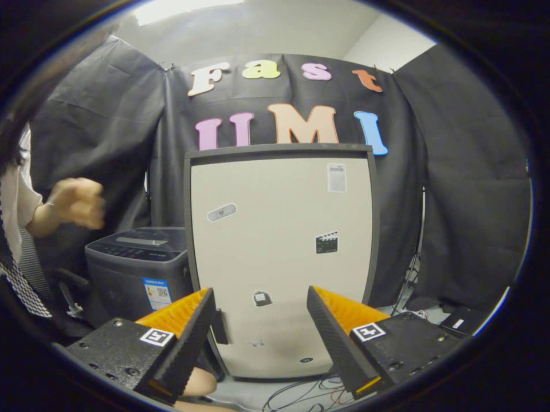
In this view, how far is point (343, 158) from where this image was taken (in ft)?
0.915

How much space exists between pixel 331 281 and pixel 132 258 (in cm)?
38.4

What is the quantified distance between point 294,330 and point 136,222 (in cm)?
72.5

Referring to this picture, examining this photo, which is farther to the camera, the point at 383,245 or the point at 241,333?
the point at 383,245

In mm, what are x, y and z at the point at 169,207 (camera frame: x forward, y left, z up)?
(679, 427, -3)

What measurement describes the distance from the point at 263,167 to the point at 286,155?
4.2cm

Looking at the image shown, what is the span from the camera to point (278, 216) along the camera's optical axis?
11.07 inches

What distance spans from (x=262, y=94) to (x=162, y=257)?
753mm

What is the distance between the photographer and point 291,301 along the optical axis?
0.283 meters

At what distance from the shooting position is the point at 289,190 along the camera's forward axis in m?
0.281

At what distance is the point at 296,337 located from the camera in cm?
28.4

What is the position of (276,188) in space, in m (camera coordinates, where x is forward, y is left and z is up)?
(0.280, -0.002, 0.030)

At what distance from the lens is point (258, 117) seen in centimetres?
64.5

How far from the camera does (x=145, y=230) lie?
533 millimetres

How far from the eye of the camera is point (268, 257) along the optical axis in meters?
0.281

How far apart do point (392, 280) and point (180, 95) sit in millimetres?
1437

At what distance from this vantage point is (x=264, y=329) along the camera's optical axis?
0.281m

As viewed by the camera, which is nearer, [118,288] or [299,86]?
[118,288]

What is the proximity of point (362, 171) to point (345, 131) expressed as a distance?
1.640ft

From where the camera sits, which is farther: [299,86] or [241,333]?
[299,86]

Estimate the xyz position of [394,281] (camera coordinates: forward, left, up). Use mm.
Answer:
(734, -607, -420)
